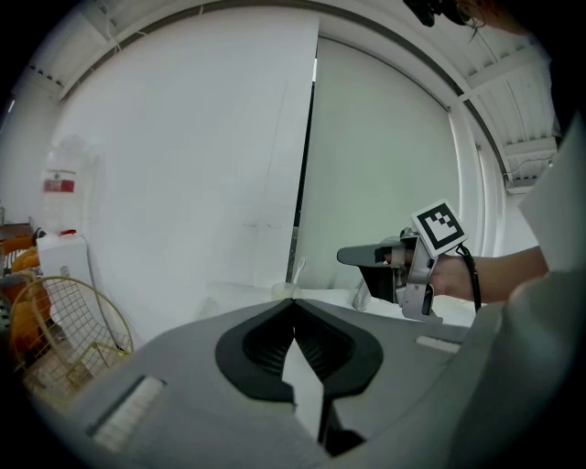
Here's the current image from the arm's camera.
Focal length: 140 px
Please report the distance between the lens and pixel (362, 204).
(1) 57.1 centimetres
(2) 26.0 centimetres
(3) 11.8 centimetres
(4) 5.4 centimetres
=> (1) 57.1 centimetres
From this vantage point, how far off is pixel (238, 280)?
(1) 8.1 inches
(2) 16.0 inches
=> (2) 16.0 inches
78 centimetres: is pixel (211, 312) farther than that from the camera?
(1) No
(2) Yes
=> (1) No
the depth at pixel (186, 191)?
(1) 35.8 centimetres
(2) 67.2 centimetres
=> (1) 35.8 centimetres
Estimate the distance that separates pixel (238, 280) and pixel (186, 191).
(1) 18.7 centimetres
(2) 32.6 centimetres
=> (2) 32.6 centimetres
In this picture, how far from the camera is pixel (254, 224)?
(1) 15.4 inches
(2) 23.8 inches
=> (1) 15.4 inches
